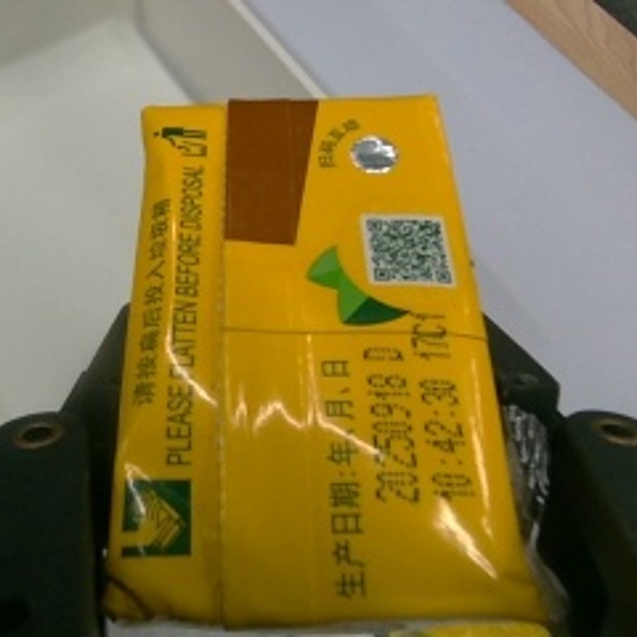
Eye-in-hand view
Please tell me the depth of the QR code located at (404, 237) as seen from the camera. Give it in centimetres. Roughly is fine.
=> 8 cm or so.
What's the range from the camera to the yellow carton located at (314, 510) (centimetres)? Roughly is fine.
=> About 7 cm.
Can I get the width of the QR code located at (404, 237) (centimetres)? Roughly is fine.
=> Probably around 1 cm.
